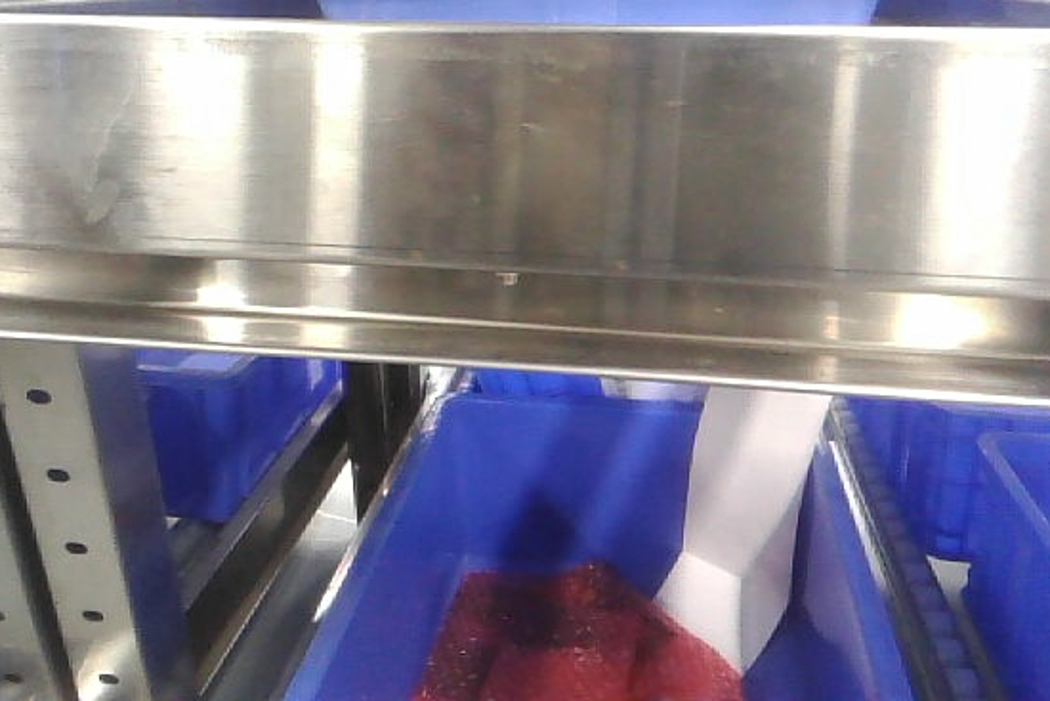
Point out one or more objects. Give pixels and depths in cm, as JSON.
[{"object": "blue bin", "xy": [1018, 497], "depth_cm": 76.8}]
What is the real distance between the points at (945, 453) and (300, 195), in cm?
82.8
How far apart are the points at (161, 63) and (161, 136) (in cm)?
2.1
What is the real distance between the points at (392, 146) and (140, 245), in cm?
8.4
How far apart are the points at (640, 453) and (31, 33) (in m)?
0.705
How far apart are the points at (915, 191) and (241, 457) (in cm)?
87.9
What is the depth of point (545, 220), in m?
0.261
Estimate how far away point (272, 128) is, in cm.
26.4
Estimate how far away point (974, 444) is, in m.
0.876
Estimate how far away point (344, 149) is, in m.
0.263
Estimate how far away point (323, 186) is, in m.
0.268
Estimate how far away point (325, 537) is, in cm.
137.5
